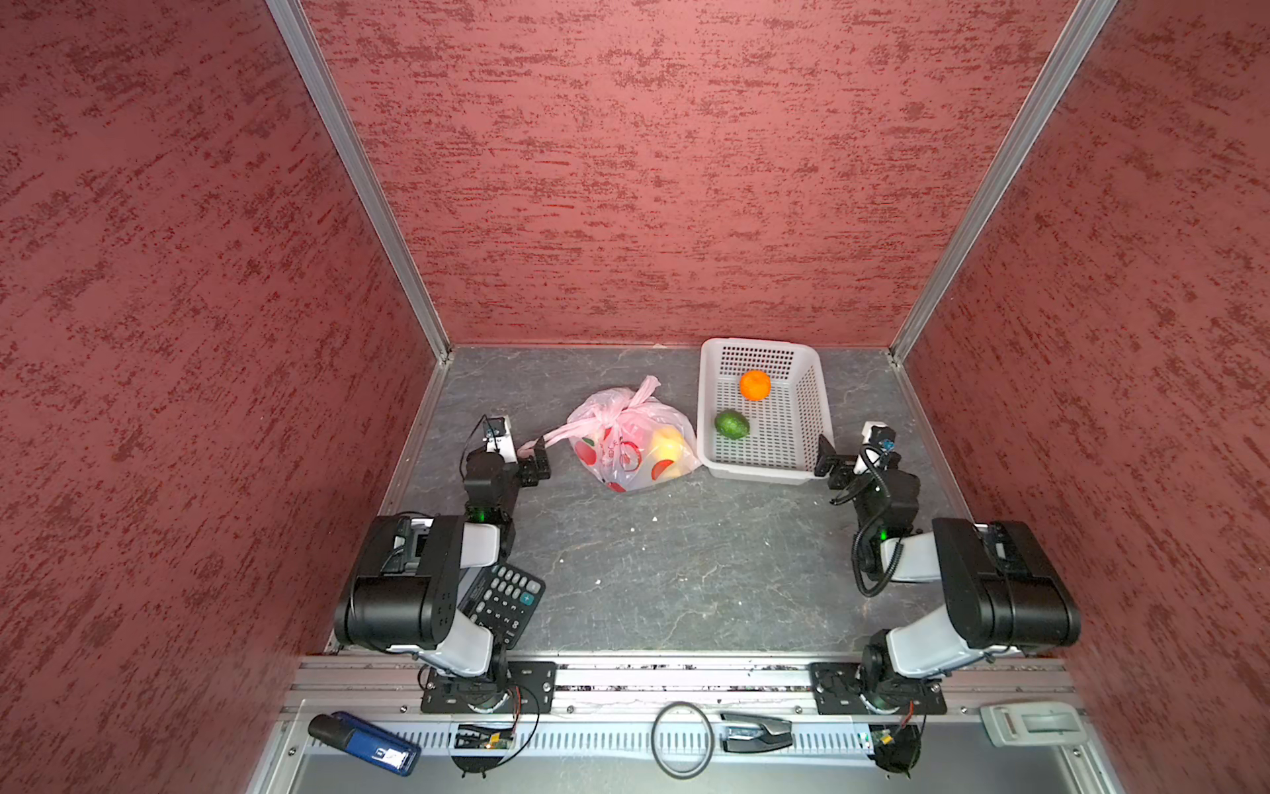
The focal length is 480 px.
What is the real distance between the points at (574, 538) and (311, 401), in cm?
50.6
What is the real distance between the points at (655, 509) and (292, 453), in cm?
62.1
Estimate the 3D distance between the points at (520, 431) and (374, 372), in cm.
31.8
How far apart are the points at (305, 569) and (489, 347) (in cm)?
63.2
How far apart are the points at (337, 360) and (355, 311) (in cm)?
11.0
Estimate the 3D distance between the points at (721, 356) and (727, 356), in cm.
1.4
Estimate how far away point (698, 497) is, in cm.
97.4
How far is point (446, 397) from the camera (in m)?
1.136
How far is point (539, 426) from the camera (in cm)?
108.6
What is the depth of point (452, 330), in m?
1.246
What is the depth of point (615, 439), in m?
0.952
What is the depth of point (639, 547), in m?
0.905
